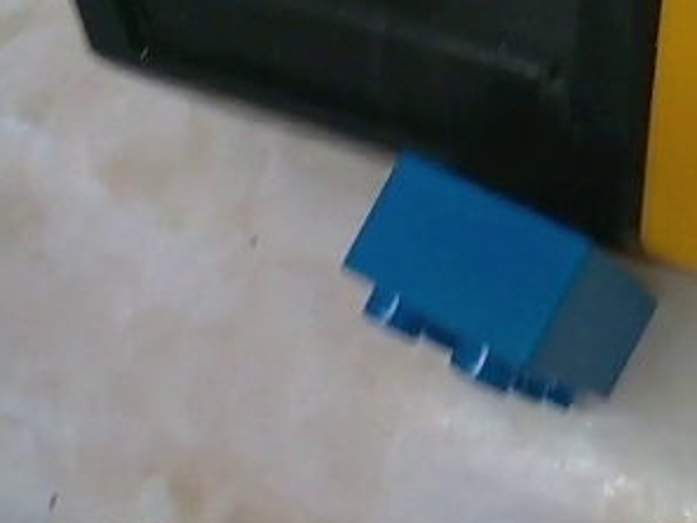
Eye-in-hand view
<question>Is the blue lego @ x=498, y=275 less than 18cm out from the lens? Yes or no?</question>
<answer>yes</answer>
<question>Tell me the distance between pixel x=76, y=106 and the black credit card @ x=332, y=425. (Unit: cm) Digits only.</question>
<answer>not in this picture</answer>
